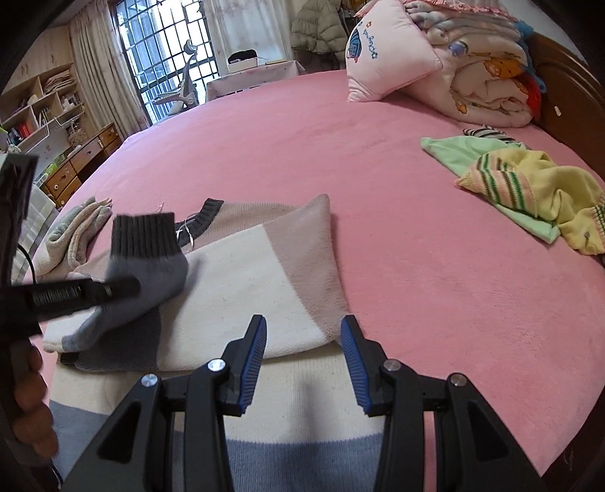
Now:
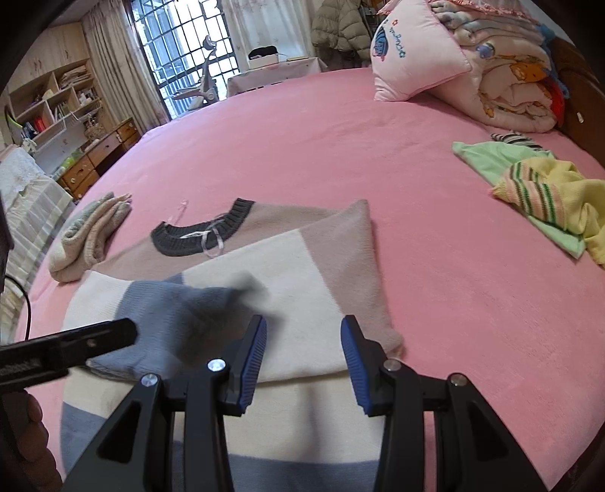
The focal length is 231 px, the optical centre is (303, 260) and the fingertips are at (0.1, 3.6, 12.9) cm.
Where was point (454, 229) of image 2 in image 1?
[417, 219]
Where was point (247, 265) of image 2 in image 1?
[215, 259]
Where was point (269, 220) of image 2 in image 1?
[237, 217]
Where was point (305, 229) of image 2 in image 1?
[269, 224]
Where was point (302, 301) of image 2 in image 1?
[264, 289]
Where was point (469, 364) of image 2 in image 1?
[436, 346]
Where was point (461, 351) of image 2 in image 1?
[426, 334]
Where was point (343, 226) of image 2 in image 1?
[303, 219]
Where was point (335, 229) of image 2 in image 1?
[296, 223]
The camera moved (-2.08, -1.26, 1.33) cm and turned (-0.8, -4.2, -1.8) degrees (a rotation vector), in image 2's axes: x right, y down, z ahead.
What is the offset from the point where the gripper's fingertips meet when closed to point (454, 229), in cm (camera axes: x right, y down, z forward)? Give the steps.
Match in image 1: (417, 219)
Lens distortion: too large to triangulate
Depth by eye: about 23.0 cm
Right of the camera: about 17.8 cm
Down from the camera: about -3.7 cm
From the fingertips = (right, down, depth) - fingertips = (17.8, -3.7, 23.0) - (0.1, 3.6, 12.9) = (17.7, -7.3, 10.1) cm
Would the fingertips close on that exact spot? no
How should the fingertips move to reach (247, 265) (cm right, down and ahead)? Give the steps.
Match in image 1: (215, 259)
Lens distortion: too large to triangulate
Depth by eye: about 23.7 cm
Right of the camera: about -5.9 cm
Down from the camera: about 0.5 cm
From the fingertips = (right, down, depth) - fingertips = (-5.9, 0.5, 23.7) - (0.1, 3.6, 12.9) = (-6.0, -3.1, 10.8) cm
Would the fingertips close on that exact spot? no
